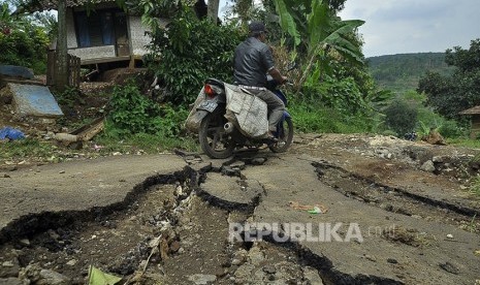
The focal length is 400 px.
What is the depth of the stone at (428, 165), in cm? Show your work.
Edges: (419, 168), (435, 168)
Actual span ≈ 21.6 cm
Span in pixels = 435 − 419 = 16 px
Distance from the camera = focal length × actual span ÷ span in pixels = 400 × 21.6 ÷ 16 = 540.0 cm
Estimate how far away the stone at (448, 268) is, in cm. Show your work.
Edges: (440, 263), (459, 273)
Actual span ≈ 12.1 cm
Span in pixels = √((459 − 440)² + (273 − 263)²) = 21 px
Distance from the camera = focal length × actual span ÷ span in pixels = 400 × 12.1 ÷ 21 = 230.5 cm
